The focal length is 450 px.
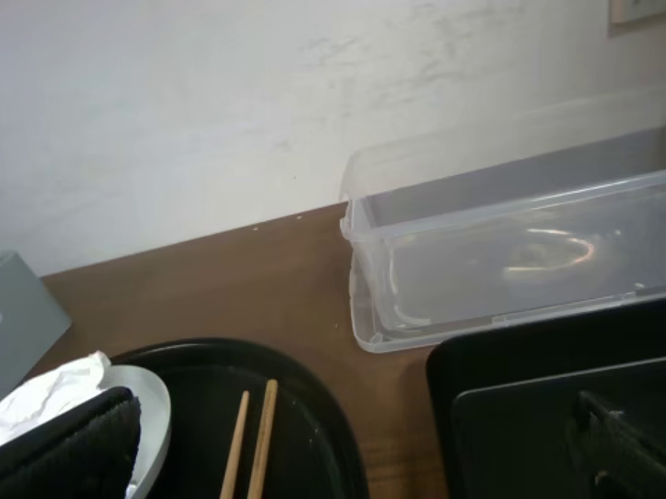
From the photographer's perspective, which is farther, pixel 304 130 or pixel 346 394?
pixel 304 130

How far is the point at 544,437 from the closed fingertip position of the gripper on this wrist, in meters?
0.208

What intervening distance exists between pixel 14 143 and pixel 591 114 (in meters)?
0.685

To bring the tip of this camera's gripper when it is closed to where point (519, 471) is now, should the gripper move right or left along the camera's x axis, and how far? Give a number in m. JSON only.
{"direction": "right", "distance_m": 0.097}

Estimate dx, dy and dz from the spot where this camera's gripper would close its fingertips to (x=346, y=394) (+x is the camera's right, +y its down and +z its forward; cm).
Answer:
(0.6, 7.0, 23.1)

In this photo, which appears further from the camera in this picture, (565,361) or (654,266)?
(654,266)

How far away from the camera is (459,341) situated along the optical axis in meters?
0.275

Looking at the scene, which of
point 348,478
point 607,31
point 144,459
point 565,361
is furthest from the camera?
point 607,31

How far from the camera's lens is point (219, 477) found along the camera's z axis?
29.1 cm

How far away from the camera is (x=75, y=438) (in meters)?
0.076

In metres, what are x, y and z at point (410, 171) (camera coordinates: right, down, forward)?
(0.080, -0.081, 0.461)

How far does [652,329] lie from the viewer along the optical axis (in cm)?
26.8

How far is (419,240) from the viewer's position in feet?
0.985

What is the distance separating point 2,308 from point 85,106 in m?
0.258

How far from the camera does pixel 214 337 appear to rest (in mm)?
436

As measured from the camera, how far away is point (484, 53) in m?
0.533

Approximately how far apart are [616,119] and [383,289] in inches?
12.12

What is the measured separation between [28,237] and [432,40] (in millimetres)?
615

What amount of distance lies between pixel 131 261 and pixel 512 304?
20.82 inches

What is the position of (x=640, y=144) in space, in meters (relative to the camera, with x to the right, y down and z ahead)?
(0.317, -0.108, 0.448)

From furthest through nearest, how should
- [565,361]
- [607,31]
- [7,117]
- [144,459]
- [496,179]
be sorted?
1. [7,117]
2. [607,31]
3. [496,179]
4. [144,459]
5. [565,361]

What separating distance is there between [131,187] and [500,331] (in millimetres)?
530

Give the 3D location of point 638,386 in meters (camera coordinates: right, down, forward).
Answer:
(0.184, 0.082, 0.262)

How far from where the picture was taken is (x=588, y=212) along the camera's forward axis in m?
0.282

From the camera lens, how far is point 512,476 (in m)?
0.237

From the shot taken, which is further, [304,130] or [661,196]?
[304,130]

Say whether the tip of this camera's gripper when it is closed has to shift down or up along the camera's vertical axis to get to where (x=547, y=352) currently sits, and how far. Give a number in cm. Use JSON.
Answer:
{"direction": "down", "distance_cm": 3.0}
